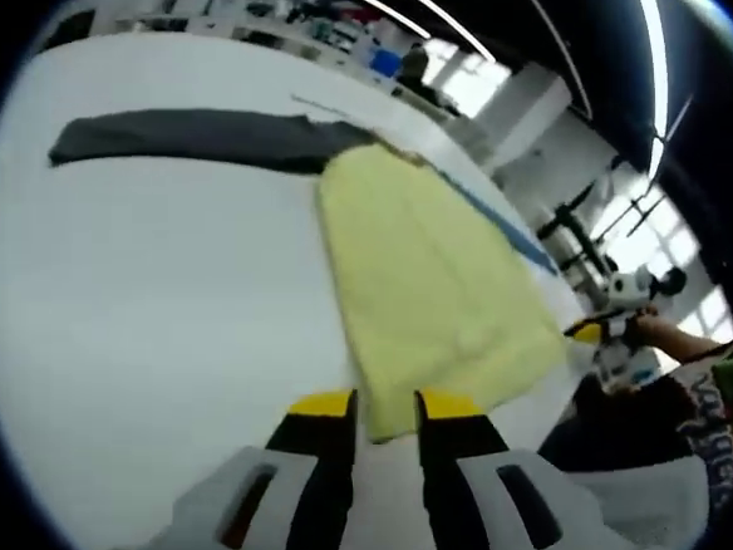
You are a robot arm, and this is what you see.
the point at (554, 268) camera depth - 0.592 m
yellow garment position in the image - (431, 290)
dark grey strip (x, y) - (197, 140)
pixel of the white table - (160, 322)
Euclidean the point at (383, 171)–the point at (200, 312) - 0.285 m
